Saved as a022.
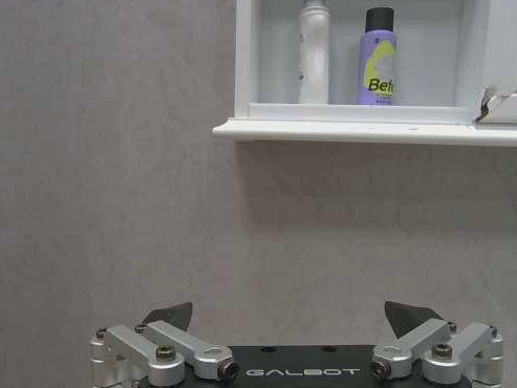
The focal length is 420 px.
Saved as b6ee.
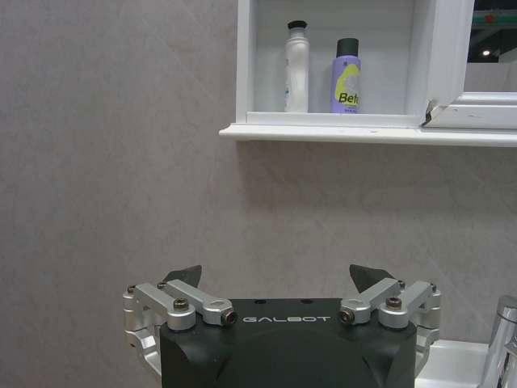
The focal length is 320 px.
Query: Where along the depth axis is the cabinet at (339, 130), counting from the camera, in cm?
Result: 45.8
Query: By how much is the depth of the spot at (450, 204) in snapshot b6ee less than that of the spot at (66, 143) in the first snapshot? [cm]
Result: 8.6
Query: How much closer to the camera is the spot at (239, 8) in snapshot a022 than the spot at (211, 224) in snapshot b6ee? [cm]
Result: 13.2
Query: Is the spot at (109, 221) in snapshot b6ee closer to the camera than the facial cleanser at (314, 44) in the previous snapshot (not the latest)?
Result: no
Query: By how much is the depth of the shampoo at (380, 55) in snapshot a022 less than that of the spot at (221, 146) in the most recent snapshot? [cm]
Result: 9.8
